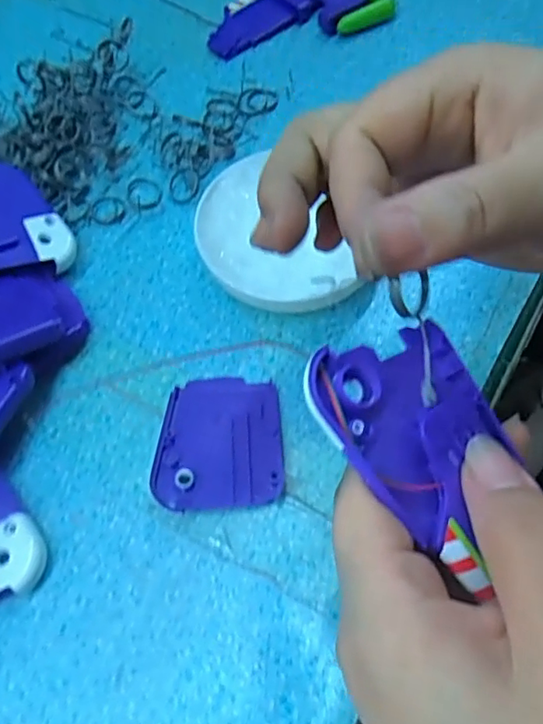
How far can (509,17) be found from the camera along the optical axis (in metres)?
0.37

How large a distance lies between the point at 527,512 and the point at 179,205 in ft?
0.79

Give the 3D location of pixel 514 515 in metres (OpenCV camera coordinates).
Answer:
(0.058, 0.037, 0.133)

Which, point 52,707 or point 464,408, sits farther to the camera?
point 52,707

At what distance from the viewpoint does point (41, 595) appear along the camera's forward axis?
0.731 ft

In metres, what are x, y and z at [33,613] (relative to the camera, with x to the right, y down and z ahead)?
(-0.093, 0.098, 0.220)

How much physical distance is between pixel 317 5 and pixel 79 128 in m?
0.18

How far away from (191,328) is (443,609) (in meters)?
0.18

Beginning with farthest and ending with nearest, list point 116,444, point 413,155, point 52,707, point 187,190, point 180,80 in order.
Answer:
point 180,80 > point 187,190 > point 116,444 > point 52,707 > point 413,155

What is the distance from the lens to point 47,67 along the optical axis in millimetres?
328

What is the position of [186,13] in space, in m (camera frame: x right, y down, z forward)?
(-0.056, -0.228, 0.385)

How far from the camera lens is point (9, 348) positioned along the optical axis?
236 mm

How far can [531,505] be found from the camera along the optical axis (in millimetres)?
137

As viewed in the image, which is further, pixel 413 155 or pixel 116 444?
pixel 116 444

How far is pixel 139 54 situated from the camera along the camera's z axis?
370 millimetres

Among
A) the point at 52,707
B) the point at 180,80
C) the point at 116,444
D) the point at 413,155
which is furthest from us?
the point at 180,80

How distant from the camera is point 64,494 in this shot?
24.1 centimetres

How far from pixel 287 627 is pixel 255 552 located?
30 mm

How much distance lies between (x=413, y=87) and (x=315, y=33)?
257 mm

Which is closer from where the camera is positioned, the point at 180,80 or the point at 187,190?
the point at 187,190

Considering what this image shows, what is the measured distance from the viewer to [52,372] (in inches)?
10.49

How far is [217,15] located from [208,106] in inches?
3.46

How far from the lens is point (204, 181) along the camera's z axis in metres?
0.31
